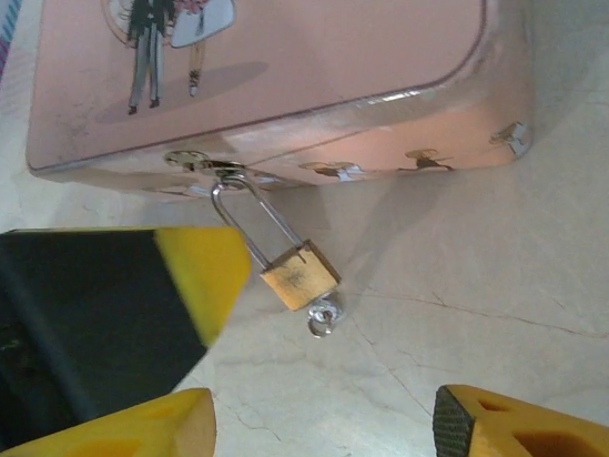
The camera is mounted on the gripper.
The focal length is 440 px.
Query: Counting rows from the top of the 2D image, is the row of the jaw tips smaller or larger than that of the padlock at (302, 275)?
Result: larger
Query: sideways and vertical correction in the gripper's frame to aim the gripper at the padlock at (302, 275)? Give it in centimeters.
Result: left by 0.9 cm, down by 3.0 cm
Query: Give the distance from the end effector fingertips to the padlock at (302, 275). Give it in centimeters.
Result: about 11.5 cm
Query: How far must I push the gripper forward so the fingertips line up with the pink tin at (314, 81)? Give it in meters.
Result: about 0.077 m
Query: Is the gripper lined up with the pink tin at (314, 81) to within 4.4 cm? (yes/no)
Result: no
